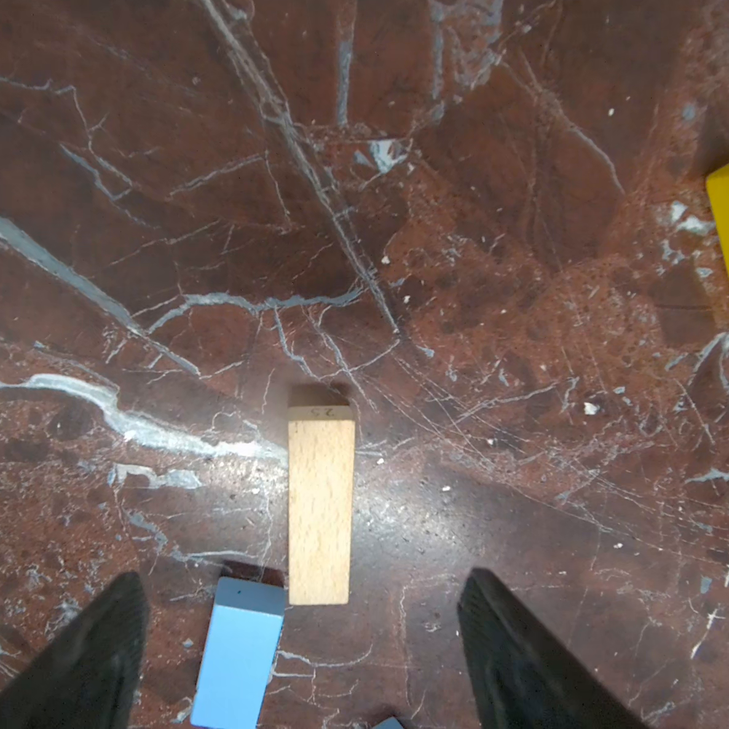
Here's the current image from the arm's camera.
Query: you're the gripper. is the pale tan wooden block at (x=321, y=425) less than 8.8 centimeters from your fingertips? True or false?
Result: True
